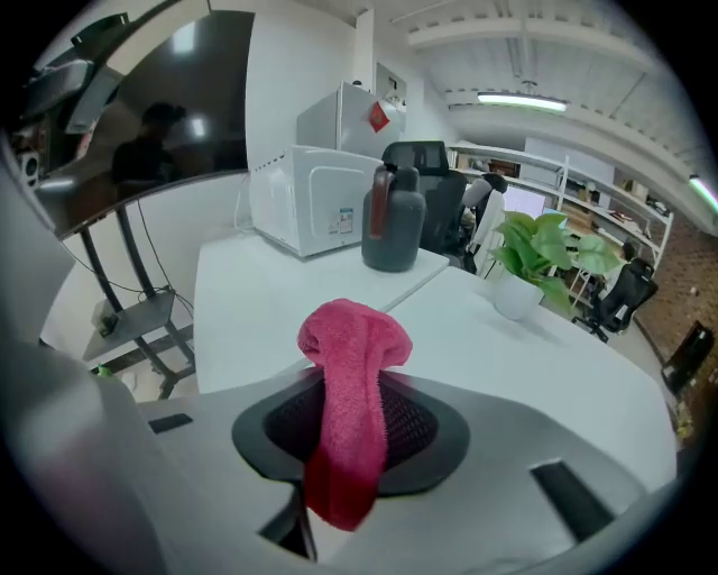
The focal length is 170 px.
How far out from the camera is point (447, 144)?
2370mm

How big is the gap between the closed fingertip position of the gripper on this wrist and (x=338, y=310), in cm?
3.6

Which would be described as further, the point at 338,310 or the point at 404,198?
the point at 404,198

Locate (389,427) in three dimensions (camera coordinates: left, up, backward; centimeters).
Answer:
(-2.0, -8.0, -7.7)

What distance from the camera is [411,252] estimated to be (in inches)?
13.83

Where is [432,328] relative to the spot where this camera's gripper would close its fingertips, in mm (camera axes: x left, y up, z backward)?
(-130, -16, -141)

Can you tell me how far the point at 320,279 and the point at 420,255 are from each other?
30.4cm

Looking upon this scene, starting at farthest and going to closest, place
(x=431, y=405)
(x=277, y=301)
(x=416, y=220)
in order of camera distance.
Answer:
(x=416, y=220), (x=277, y=301), (x=431, y=405)

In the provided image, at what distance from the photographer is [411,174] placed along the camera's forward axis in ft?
0.923

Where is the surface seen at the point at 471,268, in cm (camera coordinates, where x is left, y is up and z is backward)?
(-102.9, 13.9, -130.7)

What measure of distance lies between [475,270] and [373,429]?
1551 mm

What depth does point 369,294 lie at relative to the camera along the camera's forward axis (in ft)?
1.001

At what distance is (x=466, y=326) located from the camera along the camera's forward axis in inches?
9.86

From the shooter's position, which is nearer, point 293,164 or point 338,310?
point 338,310

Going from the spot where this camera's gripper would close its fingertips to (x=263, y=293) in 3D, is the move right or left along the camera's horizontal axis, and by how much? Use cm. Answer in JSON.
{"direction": "left", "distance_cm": 16.3}

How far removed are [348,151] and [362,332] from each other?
3.287 feet

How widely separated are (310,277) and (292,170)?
0.742 feet

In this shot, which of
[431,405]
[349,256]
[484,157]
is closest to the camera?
[431,405]

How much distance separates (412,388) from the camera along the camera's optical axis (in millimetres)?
79

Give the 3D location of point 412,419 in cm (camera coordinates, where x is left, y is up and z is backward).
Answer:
(-2.7, -6.4, -6.5)

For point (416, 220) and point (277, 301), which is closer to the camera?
point (277, 301)

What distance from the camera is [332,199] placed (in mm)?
382

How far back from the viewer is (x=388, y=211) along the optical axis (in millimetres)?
298

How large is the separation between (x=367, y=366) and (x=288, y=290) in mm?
253

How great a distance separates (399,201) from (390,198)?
0.058 ft

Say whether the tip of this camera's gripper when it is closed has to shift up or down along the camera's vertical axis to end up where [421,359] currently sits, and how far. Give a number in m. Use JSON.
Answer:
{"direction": "down", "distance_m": 0.044}

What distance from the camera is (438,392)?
0.233ft
